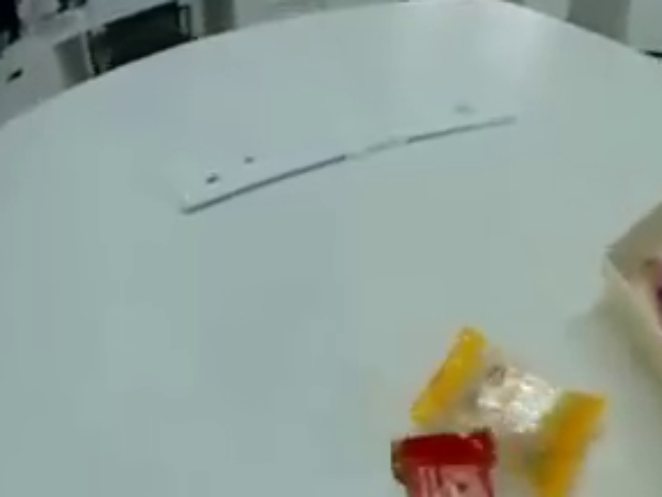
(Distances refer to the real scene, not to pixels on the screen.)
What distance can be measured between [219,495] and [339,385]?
7.2 cm

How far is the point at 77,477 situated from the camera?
0.192 metres

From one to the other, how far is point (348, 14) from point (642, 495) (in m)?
0.889

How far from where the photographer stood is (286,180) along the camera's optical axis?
36.1 cm

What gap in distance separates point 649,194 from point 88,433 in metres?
0.400

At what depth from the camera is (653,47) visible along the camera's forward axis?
133.44 inches

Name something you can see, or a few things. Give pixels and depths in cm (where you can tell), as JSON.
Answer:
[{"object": "flat strip", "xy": [336, 159], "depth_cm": 37.7}, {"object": "round table", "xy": [58, 383], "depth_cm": 23.9}, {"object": "clear-wrapped snack", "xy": [511, 410]}]

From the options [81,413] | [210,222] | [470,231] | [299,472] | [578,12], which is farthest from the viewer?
[578,12]

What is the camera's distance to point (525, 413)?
16.6cm

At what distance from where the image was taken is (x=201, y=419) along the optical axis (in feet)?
0.682

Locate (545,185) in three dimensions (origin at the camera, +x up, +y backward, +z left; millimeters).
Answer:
(51, -326, -150)

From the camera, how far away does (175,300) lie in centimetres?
27.3

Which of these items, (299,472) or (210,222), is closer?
(299,472)

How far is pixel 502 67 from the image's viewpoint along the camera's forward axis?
21.46 inches

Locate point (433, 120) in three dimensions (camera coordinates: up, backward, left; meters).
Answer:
(0.116, -0.420, -0.085)

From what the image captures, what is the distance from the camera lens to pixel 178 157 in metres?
0.421

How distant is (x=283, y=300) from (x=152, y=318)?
7.8 cm

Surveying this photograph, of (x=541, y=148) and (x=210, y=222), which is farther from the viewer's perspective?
(x=541, y=148)
